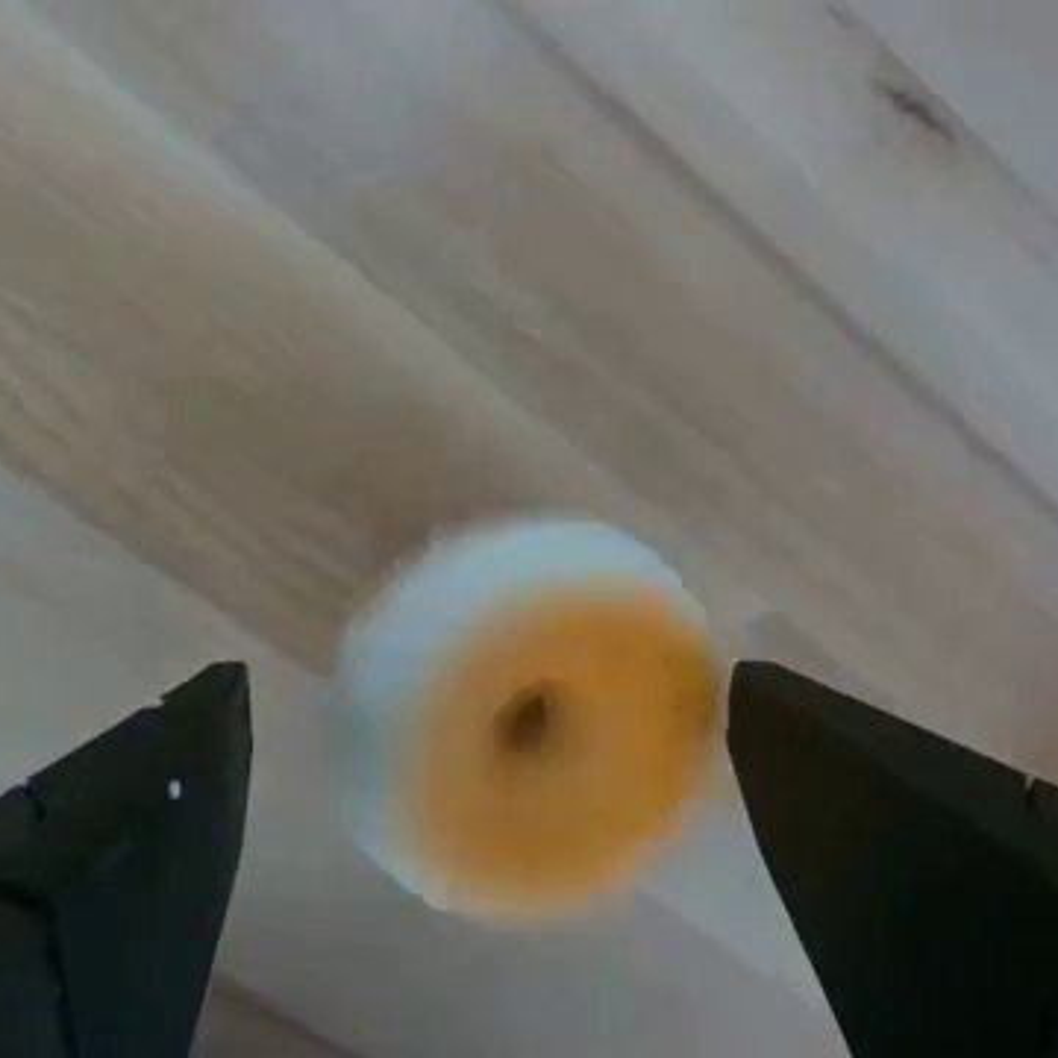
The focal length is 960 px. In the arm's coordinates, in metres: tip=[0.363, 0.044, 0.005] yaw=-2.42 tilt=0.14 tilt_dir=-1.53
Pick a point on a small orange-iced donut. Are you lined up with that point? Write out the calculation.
Small orange-iced donut: at (533, 715)
Going straight down, the gripper lands at: (490, 690)
Offset right in the picture: about 0.006 m
Offset up in the picture: about -0.004 m
Picture right, in the arm's axes = (cos(yaw), sin(yaw)) = (cos(-2.42), sin(-2.42)) = (-0.751, -0.661)
Picture up, in the arm's axes = (-sin(yaw), cos(yaw)) = (0.661, -0.751)
Move = offset right * picture right + offset up * picture up = 0.006 * (-0.751, -0.661) + (-0.004) * (0.661, -0.751) = (-0.007, -0.001) m
Target = tip + move = (0.363, 0.044) + (-0.007, -0.001) = (0.356, 0.043) m
Length of the move = sqrt((-0.007)^2 + (-0.001)^2) = 0.007 m
Lined up (within 0.02 m)? 0.007 < 0.02, so yes
